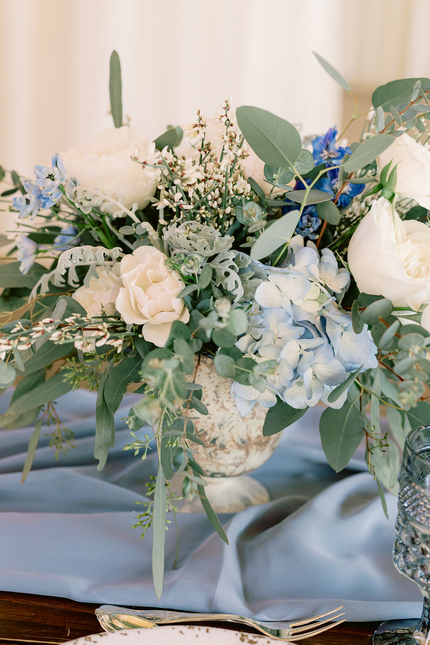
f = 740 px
Please compare the silver fork @ <165, 618> and the stone urn vase and say which is nearer to the camera.
Answer:
silver fork
Find the distance between the white rose @ <151, 294> and the long narrow eucalyptus leaf @ <158, 531>. [millimetres] Just the number.
Answer:
197
Is the spot at <314, 468> more in the foreground than the blue hydrangea bloom @ <302, 333>? Yes or no?
Answer:
No.
I'd like the distance from the camera to the white rose @ <151, 294>. [millimetres] Just the number.
Answer:
622
